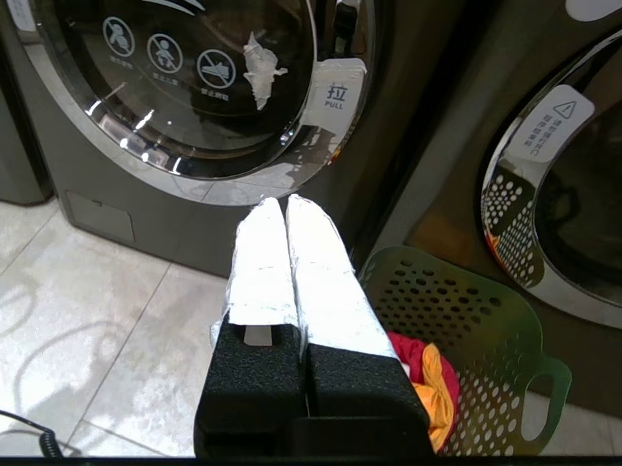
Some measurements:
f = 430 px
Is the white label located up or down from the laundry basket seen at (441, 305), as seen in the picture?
up

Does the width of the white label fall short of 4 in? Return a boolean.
true

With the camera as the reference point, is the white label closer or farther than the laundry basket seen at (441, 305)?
closer

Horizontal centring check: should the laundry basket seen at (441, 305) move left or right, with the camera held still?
left

